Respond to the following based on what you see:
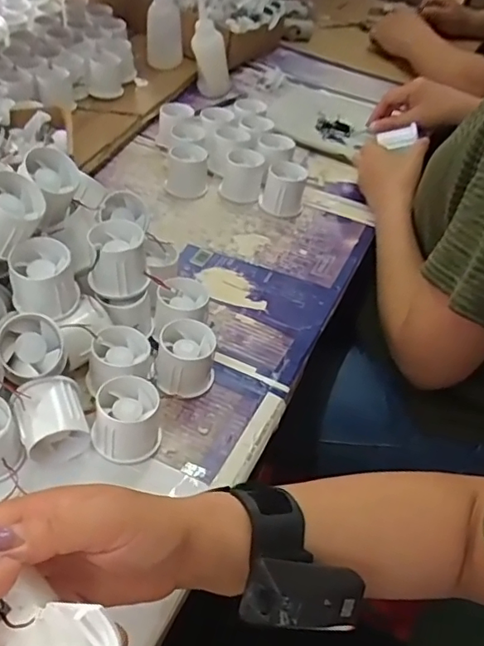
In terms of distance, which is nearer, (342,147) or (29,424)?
(29,424)

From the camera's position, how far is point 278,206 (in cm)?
76.5

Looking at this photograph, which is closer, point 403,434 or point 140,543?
point 140,543

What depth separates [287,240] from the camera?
73.3 centimetres

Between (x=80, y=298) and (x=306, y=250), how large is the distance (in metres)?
0.314

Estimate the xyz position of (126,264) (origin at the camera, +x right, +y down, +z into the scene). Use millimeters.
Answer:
(-103, -48, 492)

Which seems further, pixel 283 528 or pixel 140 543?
pixel 283 528

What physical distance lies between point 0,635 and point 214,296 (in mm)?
452

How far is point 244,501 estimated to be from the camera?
314mm

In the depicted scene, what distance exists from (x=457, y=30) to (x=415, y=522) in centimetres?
128.0

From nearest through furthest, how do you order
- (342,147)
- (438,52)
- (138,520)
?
(138,520) < (342,147) < (438,52)

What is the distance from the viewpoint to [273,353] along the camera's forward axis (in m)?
0.573

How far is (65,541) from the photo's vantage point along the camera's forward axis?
0.771 feet

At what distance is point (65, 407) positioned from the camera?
41.3 cm

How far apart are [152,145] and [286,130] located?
0.205m

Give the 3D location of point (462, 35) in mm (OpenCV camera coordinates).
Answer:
(456, -599, 1375)

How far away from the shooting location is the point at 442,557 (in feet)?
1.139

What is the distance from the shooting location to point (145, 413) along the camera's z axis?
1.448 feet

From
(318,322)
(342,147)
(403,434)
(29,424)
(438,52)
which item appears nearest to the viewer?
(29,424)

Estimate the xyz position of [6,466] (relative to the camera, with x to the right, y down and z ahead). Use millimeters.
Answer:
(-184, 112, 405)

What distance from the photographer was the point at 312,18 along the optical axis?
4.331ft

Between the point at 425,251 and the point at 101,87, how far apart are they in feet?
1.905

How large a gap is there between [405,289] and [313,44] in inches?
31.73
